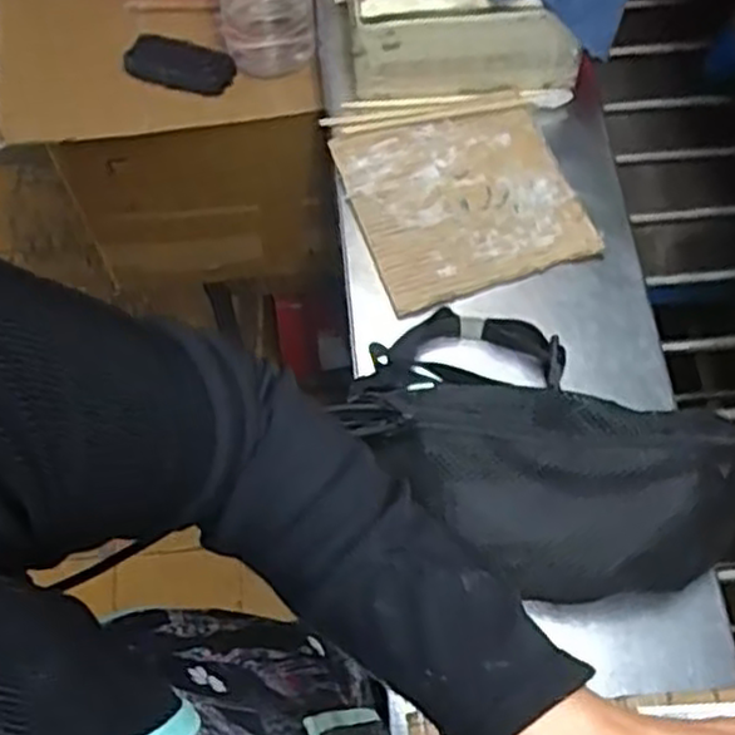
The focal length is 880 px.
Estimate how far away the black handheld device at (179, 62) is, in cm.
88.5
